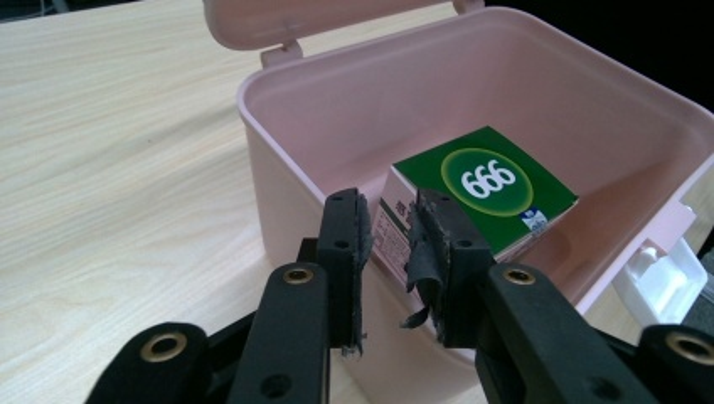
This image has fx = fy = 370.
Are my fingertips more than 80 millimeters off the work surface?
yes
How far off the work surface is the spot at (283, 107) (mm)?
102
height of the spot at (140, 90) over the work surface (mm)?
0
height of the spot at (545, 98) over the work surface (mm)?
88
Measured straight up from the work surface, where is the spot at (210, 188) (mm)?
0
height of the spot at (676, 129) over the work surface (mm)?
112
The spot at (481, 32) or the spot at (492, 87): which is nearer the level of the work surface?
spot at (492, 87)
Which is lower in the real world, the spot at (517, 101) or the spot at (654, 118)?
spot at (517, 101)
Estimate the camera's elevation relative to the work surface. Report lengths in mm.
223
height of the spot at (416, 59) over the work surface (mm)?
106
